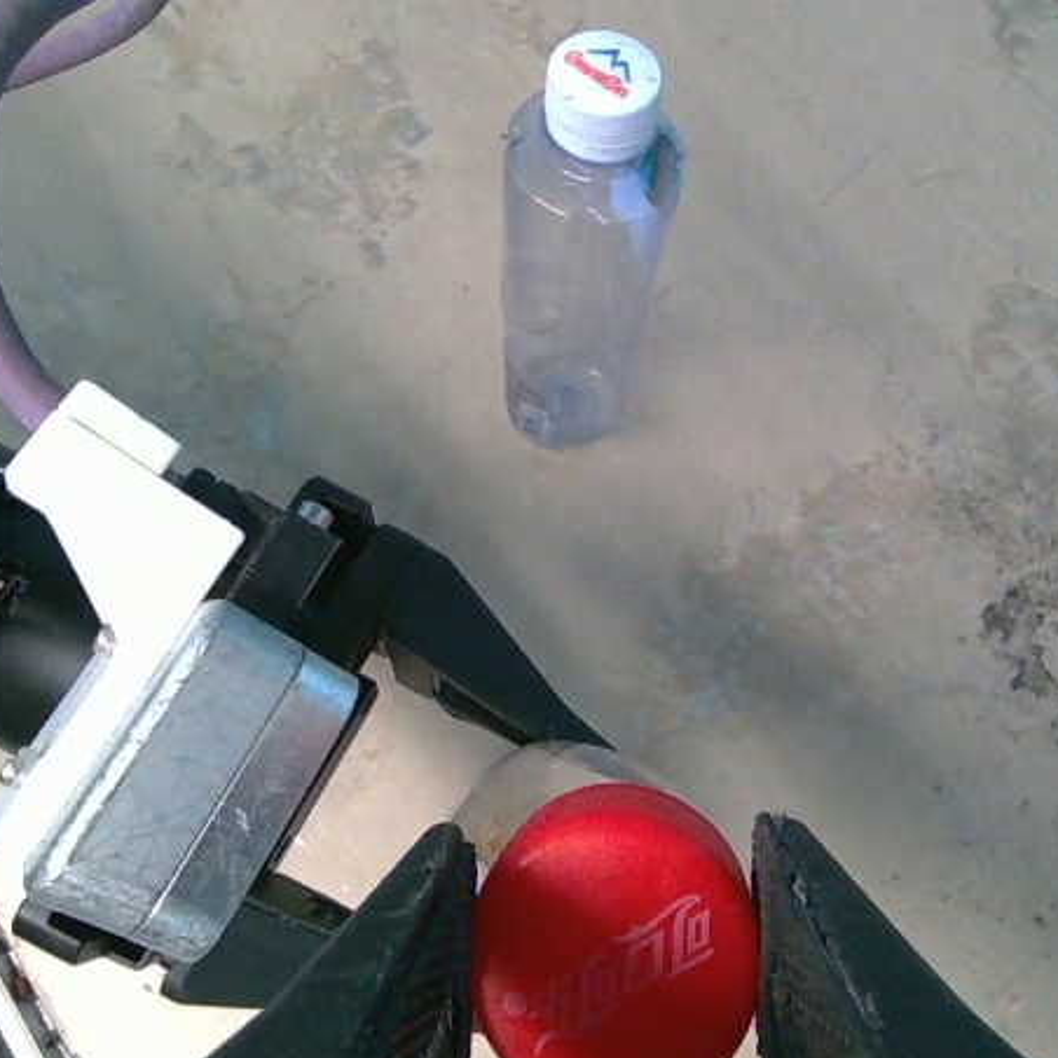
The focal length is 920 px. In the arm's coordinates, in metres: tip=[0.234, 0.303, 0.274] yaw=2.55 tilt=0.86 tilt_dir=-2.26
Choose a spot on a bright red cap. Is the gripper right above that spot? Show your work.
Bright red cap: at (614, 949)
Going straight down, the gripper lands at: (616, 869)
Gap right in the image ≈ -0.001 m
Gap up in the image ≈ -0.007 m
Image right, in the arm's axes = (cos(yaw), sin(yaw)) = (cos(2.55), sin(2.55)) = (-0.830, 0.558)
Image up, in the arm's axes = (-sin(yaw), cos(yaw)) = (-0.558, -0.830)
Move = gap right × image right + gap up × image up = -0.001 × (-0.830, 0.558) + (-0.007) × (-0.558, -0.830) = (0.005, 0.005) m
Target = tip + move = (0.234, 0.303) + (0.005, 0.005) = (0.239, 0.308) m
Distance to move = √(0.005² + 0.005²) = 0.007 m
Lined up (within 0.02 m)? 0.007 < 0.02, so yes
